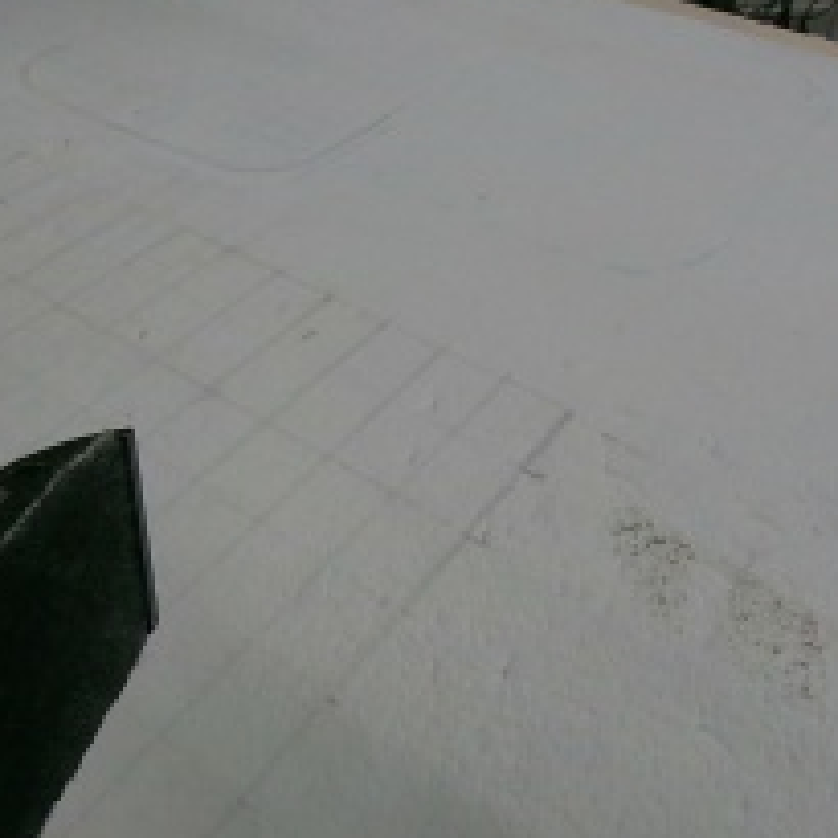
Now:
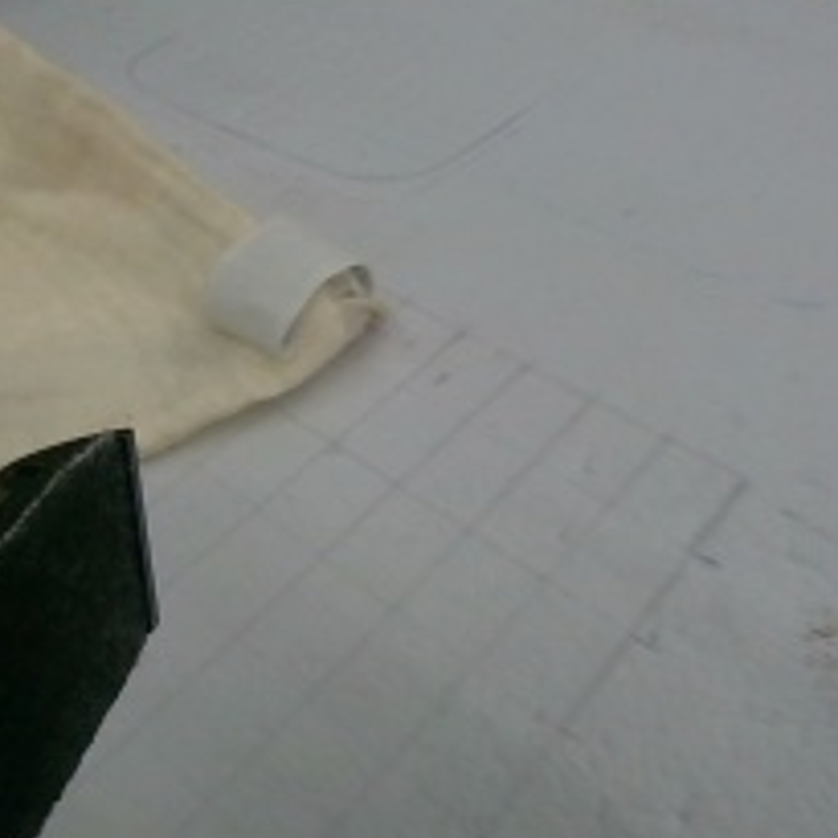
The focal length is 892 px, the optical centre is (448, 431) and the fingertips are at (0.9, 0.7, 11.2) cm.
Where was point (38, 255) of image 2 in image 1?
out of view
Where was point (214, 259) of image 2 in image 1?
[104, 238]
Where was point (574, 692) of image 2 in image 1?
[415, 581]
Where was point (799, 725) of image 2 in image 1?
[605, 599]
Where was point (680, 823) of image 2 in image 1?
[501, 677]
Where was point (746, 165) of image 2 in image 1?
[588, 158]
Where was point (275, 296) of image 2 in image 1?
[161, 269]
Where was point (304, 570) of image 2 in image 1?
[179, 492]
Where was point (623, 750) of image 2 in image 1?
[455, 623]
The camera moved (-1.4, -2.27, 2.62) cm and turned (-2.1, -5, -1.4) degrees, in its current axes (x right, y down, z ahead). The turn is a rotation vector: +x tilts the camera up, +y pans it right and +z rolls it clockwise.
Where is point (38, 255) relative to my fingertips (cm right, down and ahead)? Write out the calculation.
Match in image 1: out of view, so can't triangulate
Depth ≈ 23.9 cm
Right of the camera = (x - centre x) * depth / focal length = (38 - 448) * 23.9 / 892 = -11.0 cm
Down from the camera = (y - centre y) * depth / focal length = (255 - 431) * 23.9 / 892 = -4.7 cm
Offset = (right, down, depth) - fingertips = (-11.0, -4.7, 23.9) - (0.9, 0.7, 11.2) = (-11.9, -5.4, 12.7) cm
Between the fingers? no
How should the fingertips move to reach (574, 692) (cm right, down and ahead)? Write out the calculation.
Match in image 1: (415, 581)
Lens distortion: small
Corrected for the turn = (415, 581) rotated by (2.1, 5, 1.4) degrees = (490, 548)
Shift in y = 548 - 692 = -144 px
Pixels from centre = 548 - 431 = 117 px
Depth = (focal length * move down - pixels from centre * move ahead) / shift = (892 * (-2.27) - 117 * 2.62) / (-144) = (-2024.84 - 306.54) / (-144) = -2331.38 / (-144) = 16.2 cm
Right of the camera = (x - centre x) * depth / focal length = (574 - 448) * 16.2 / 892 = 2.3 cm
Down from the camera = (y - centre y) * depth / focal length = (692 - 431) * 16.2 / 892 = 4.7 cm
Offset = (right, down, depth) - fingertips = (2.3, 4.7, 16.2) - (0.9, 0.7, 11.2) = (1.4, 4.0, 5.0) cm
Between the fingers? no
